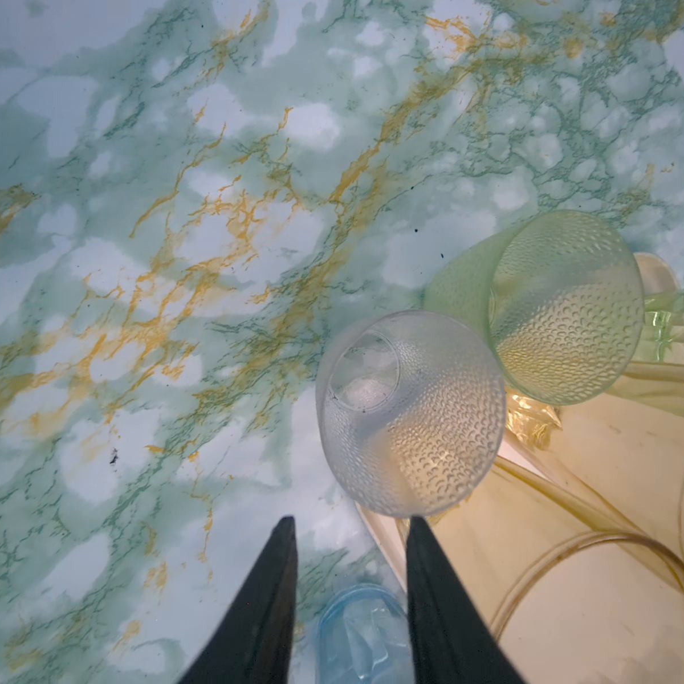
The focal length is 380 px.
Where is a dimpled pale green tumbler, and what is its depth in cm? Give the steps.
Position in the image: (544, 288)
Edge pixels: (497, 358), (614, 230)
Size in the image = sqrt((614 - 497)^2 + (358 - 230)^2) = 173 px
Actual size ≈ 7.5 cm
Depth = focal length * actual size / size in the image = 380 * 7.5 / 173 = 16.5 cm
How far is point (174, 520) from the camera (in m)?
0.228
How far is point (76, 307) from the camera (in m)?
0.212
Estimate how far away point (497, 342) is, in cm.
15.9
